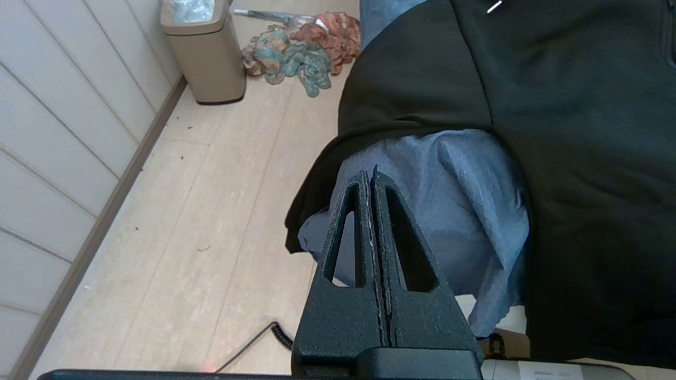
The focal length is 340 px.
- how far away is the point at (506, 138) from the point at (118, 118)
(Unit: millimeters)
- 1023 mm.
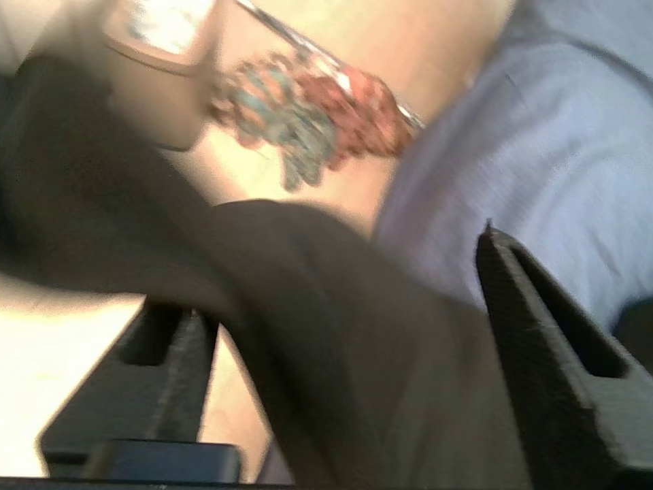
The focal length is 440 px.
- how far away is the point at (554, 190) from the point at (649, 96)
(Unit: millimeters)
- 266 mm.
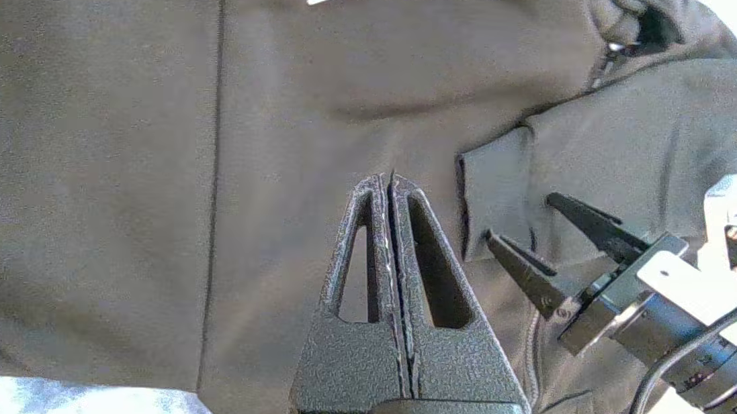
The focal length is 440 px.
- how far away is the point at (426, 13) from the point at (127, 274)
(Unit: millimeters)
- 198 mm.
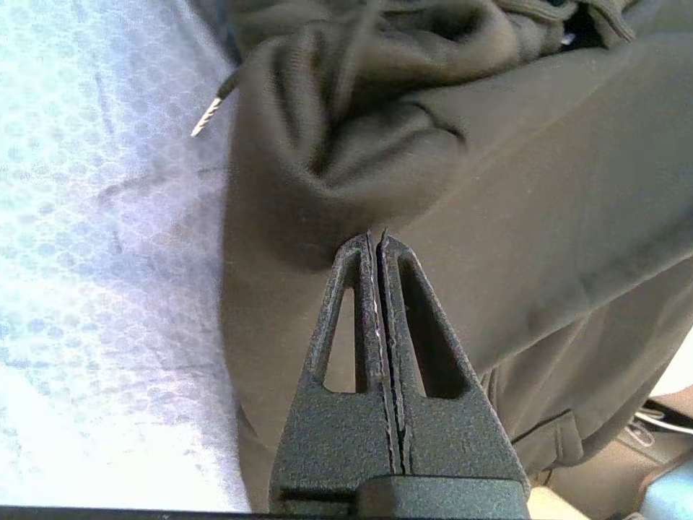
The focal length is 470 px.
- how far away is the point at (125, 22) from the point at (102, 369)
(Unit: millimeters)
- 133 mm.
